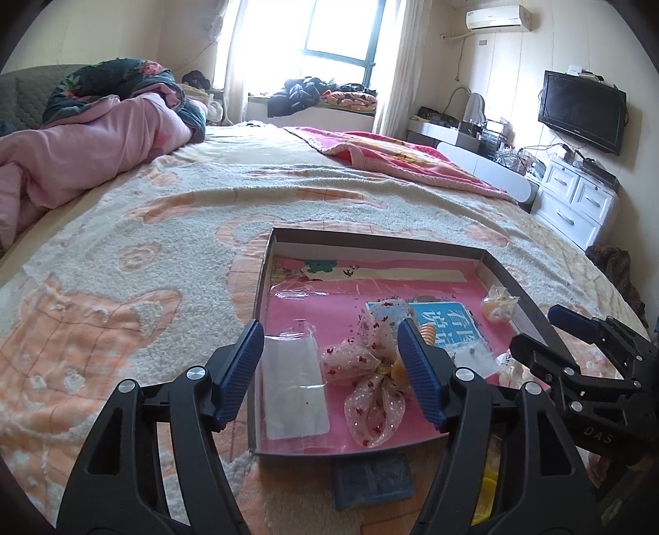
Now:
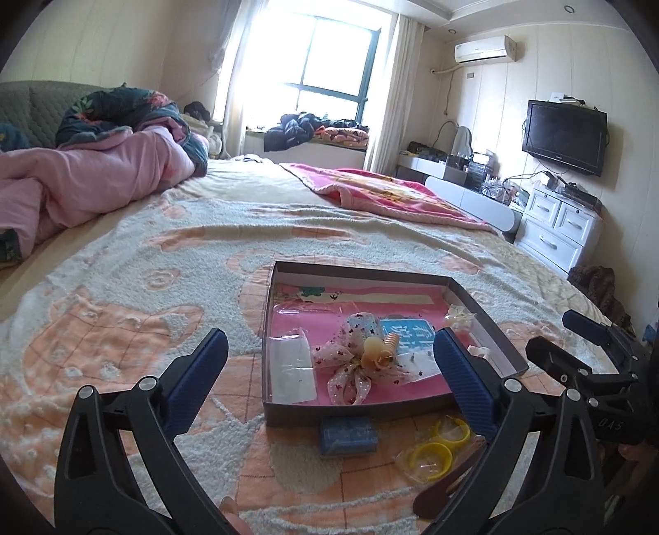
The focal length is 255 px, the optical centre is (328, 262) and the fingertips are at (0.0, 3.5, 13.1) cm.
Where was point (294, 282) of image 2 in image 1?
[298, 254]
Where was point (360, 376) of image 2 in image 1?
[390, 391]
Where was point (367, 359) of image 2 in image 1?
[399, 368]
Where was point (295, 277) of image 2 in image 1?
[298, 247]
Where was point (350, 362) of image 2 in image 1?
[376, 372]
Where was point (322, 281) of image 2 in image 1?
[333, 252]
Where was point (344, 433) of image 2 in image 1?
[368, 482]
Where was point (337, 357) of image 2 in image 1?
[358, 364]
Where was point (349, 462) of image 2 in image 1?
[373, 511]
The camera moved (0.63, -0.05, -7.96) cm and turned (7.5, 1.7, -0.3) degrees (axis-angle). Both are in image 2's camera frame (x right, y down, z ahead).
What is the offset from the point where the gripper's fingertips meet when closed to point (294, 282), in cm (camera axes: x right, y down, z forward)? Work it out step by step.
In image 1: (298, 254)
Lens distortion: small
Without the rotation = (298, 254) rotated by (-7.5, -1.7, 0.3) degrees = (290, 287)
Disparity in y = 287 - 282 = 5 px, too small to triangulate
Estimated depth ≈ 36.8 cm
Right of the camera = (x - centre x) × depth / focal length = (294 - 328) × 36.8 / 255 = -4.9 cm
Down from the camera = (y - centre y) × depth / focal length = (282 - 262) × 36.8 / 255 = 2.9 cm
From the fingertips = (right, down, depth) - fingertips = (-4.9, 2.9, 36.8) - (0.0, 3.5, 13.1) = (-4.9, -0.6, 23.7) cm
Between the fingers? no
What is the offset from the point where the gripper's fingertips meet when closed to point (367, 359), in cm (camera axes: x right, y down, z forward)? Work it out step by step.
In image 1: (399, 368)
Lens distortion: small
Without the rotation = (399, 368) rotated by (-7.5, -1.7, 0.3) degrees = (395, 409)
Disparity in y = 409 - 359 = 50 px
Pixels from centre = 409 - 262 = 147 px
Depth = (focal length × move down - pixels from centre × move ahead) / disparity = (255 × (-0.05) - 147 × (-7.96)) / 50 = (-12.75 - (-1170.12)) / 50 = 1157.37 / 50 = 23.1 cm
Right of the camera ≈ 3.7 cm
Down from the camera ≈ 9.4 cm
From the fingertips = (right, down, depth) - fingertips = (3.7, 9.4, 23.1) - (0.0, 3.5, 13.1) = (3.7, 5.9, 10.0) cm
Between the fingers? no
